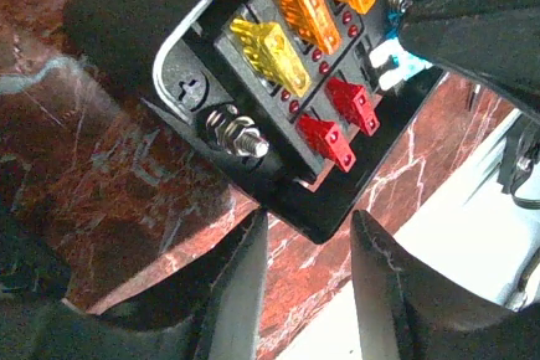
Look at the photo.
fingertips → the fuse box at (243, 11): 7.3cm
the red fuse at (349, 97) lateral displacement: Right: 1.6cm
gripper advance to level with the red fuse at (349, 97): 0.7cm
